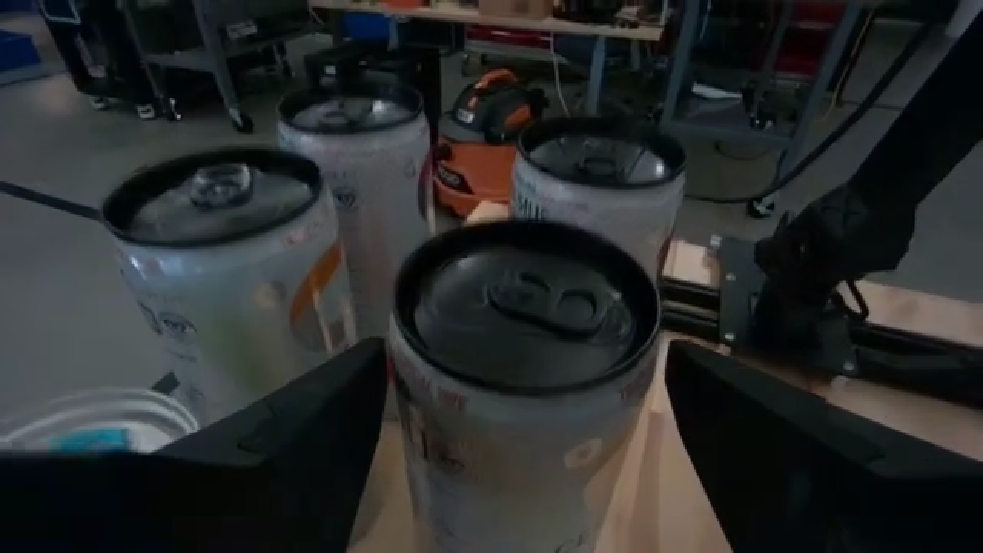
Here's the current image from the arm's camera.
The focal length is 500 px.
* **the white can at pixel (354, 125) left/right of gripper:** Left.
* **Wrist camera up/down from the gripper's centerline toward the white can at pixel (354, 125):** Up.
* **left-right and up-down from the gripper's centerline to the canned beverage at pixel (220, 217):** 8 cm left / 3 cm up.
